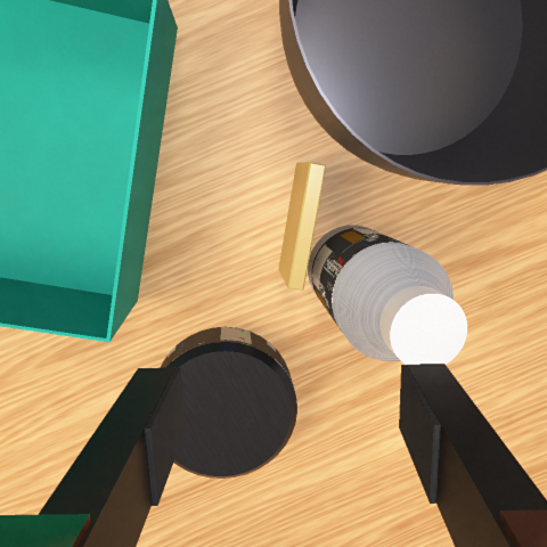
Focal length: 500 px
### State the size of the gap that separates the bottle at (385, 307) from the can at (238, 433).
4.1 cm

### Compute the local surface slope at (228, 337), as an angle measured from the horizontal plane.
88°

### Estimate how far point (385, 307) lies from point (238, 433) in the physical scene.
13.5 cm

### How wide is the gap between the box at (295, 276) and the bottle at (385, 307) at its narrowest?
0.9 cm

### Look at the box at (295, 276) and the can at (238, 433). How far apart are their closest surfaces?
4.1 cm

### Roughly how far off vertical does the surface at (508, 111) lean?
20°

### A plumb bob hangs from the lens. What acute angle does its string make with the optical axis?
13°

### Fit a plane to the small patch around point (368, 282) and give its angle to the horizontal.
60°

